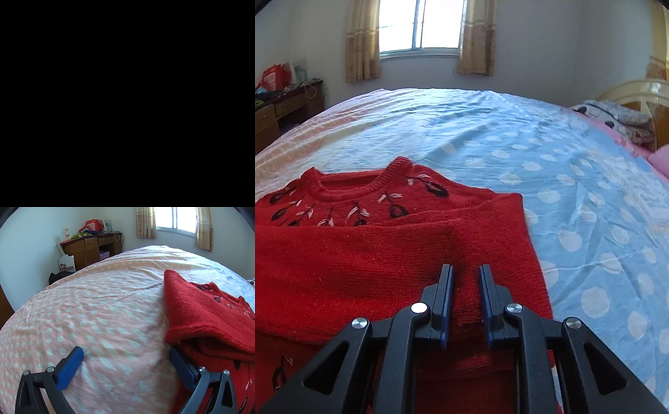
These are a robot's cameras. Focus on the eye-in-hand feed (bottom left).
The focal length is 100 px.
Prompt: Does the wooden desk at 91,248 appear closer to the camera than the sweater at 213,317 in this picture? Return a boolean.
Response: False

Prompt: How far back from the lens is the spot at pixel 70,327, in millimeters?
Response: 125

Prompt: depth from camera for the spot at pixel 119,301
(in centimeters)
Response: 16.2

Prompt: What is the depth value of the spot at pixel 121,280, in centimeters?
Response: 21.9

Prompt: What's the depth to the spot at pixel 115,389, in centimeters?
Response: 7.2

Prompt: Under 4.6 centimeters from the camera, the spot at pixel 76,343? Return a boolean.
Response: False

